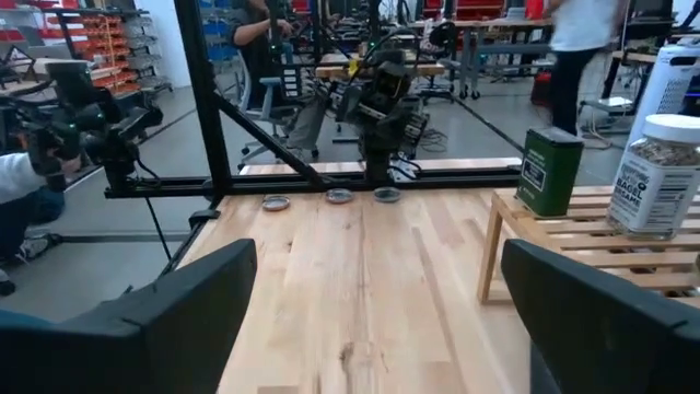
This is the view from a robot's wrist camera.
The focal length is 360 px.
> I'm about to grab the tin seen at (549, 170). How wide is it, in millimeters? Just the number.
56
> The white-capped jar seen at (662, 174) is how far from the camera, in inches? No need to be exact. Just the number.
11
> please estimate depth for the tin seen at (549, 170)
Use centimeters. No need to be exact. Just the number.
35
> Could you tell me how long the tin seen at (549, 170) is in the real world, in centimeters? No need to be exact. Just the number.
9
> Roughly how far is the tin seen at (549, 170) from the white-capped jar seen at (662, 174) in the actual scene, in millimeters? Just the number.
84
